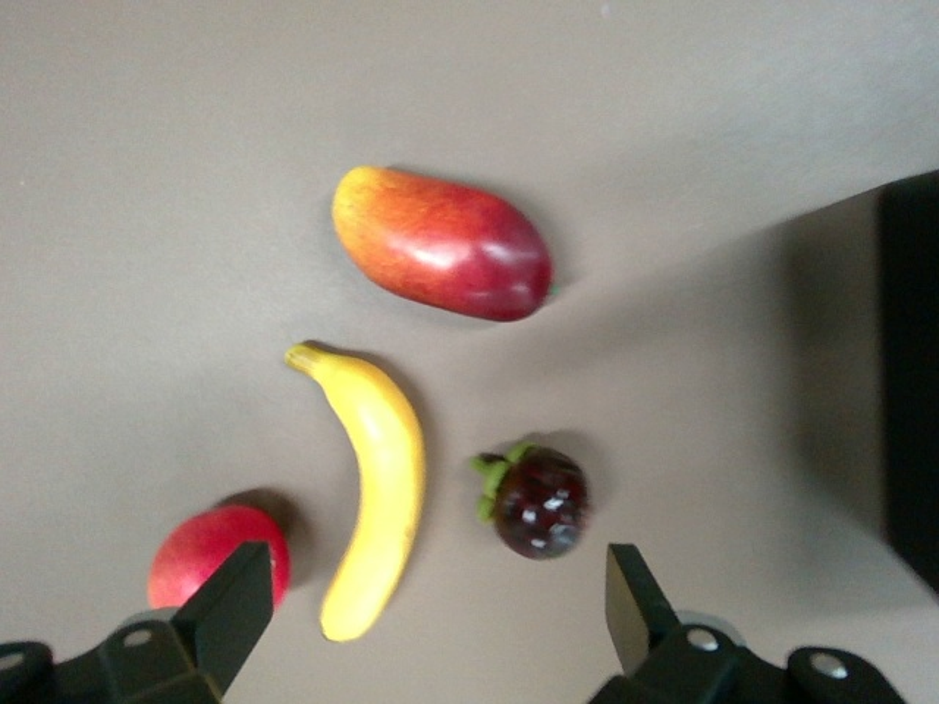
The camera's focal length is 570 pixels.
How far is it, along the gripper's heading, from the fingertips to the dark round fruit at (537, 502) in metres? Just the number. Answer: 0.138
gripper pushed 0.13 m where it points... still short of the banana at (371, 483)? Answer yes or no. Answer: yes
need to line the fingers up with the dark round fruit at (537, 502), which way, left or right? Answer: right
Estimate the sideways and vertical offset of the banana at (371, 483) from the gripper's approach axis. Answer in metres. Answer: 0.048 left, then 0.023 down
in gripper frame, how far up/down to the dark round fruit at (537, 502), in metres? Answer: 0.027 down
